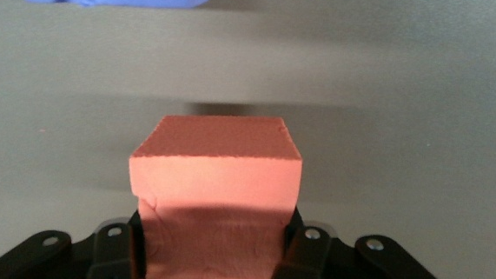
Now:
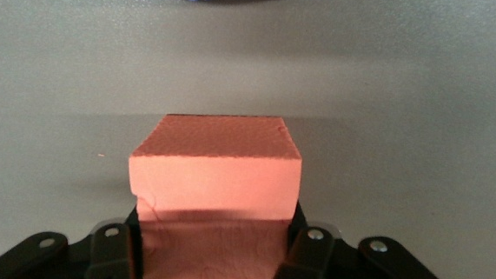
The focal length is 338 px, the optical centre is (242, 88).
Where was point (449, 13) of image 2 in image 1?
[341, 21]
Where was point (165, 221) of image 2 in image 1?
moved
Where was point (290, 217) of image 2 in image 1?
moved
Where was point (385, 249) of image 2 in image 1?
on the gripper
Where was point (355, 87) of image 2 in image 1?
[260, 83]
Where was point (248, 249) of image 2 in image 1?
moved
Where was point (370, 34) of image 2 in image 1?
[272, 36]
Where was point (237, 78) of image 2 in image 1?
[157, 70]
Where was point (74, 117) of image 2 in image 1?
[18, 98]
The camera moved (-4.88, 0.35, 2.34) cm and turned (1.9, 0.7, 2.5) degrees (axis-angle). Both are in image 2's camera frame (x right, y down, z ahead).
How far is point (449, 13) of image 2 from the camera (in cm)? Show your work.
In image 1: (341, 21)
Lens distortion: small
With the camera's turn undone = (341, 21) rotated by (-1.9, -0.7, -2.5) degrees = (333, 29)
Parallax in x = 333 - 449 = -116 px
Pixels from centre = 333 - 242 = 91 px
Depth = (focal length · move right - pixels from centre · move ahead) / parallax = (338 · (-4.88) - 91 · 2.34) / (-116) = (-1649.44 - 212.94) / (-116) = -1862.38 / (-116) = 16.1 cm
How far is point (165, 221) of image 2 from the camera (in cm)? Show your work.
In image 1: it moved, so can't triangulate
Depth ≈ 12.2 cm
